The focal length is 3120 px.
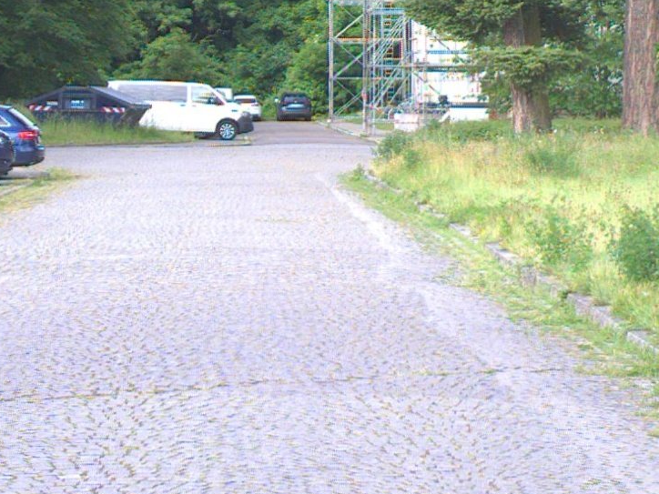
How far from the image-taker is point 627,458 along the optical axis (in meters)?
13.6

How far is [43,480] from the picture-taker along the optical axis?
12293 millimetres

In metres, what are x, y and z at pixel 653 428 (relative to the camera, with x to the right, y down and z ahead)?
(1.55, 0.85, 14.90)

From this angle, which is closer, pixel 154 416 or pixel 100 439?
pixel 100 439

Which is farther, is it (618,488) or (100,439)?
(100,439)

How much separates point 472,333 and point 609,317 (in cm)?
212

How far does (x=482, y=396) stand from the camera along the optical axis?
16.1 m

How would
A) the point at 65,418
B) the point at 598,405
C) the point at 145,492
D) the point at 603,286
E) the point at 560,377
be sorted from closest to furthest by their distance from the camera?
the point at 145,492, the point at 65,418, the point at 598,405, the point at 560,377, the point at 603,286

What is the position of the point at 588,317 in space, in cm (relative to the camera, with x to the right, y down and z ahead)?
(185, 50, 2230)

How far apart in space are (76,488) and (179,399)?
141 inches

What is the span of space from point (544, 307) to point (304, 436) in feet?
32.5

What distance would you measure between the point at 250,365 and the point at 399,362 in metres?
1.03

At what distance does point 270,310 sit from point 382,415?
6744mm

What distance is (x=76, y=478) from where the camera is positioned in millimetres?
12276

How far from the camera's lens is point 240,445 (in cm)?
1343

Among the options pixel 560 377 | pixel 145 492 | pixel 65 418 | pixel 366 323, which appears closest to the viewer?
pixel 145 492

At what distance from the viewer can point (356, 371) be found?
1727cm

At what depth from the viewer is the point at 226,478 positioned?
40.3ft

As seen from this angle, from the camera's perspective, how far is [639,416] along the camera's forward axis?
1541 cm

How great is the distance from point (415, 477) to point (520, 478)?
45cm

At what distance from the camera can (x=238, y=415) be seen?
48.7ft

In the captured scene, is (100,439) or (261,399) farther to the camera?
(261,399)

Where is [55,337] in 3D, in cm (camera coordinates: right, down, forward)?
(-170, 56, 1940)
